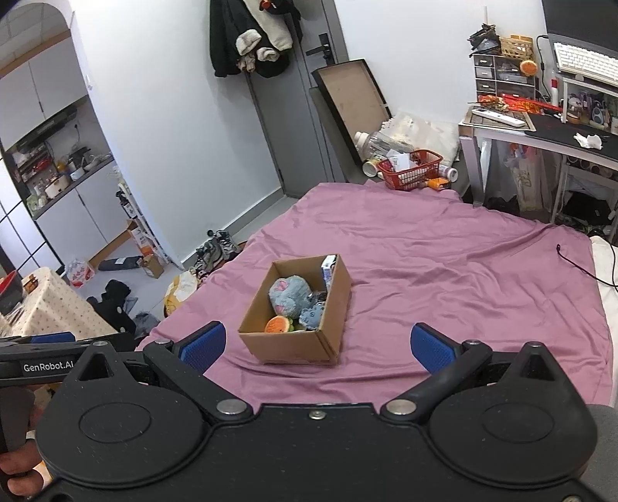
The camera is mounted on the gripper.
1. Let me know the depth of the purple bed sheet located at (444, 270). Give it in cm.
53.3
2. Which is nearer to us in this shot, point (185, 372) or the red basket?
point (185, 372)
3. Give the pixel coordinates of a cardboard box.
(293, 349)
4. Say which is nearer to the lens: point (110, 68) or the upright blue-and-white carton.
upright blue-and-white carton
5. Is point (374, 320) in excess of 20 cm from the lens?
yep
